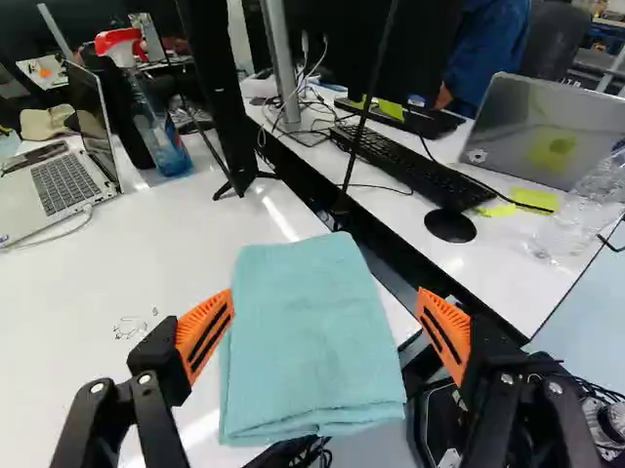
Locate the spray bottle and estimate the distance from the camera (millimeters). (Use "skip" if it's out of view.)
<161, 136>, 499 millimetres
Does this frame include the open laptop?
Yes
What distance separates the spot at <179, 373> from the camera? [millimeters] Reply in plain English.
The depth of the spot at <179, 373> is 116 millimetres.
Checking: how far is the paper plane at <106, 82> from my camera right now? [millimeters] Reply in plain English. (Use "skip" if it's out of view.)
skip
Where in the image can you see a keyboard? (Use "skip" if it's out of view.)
<410, 168>
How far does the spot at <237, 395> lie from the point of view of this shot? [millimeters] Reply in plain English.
Relative to the camera, the spot at <237, 395> sits at a depth of 243 millimetres.
